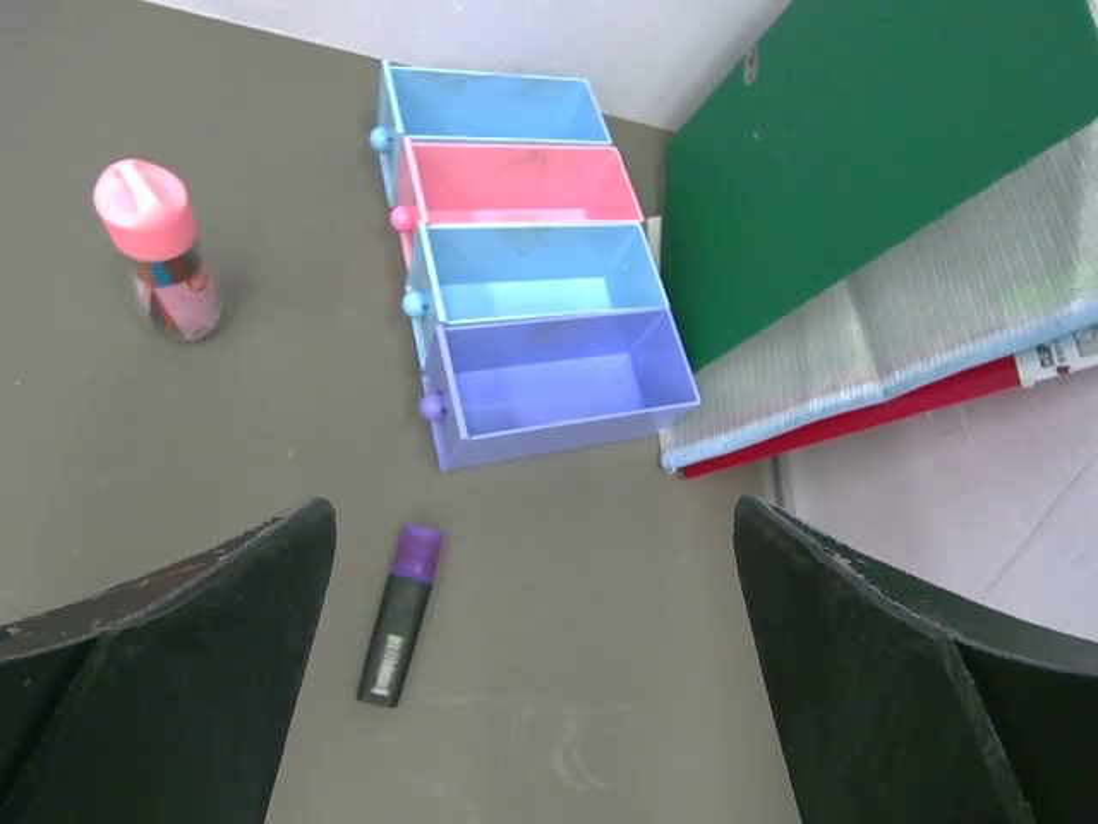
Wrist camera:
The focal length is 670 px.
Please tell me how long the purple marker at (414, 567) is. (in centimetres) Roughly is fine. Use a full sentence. The longest measurement of the purple marker at (414, 567) is around 10 cm.
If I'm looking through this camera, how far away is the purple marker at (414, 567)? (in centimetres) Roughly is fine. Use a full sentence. Looking through the camera, the purple marker at (414, 567) is about 41 cm away.
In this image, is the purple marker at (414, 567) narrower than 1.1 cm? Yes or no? No
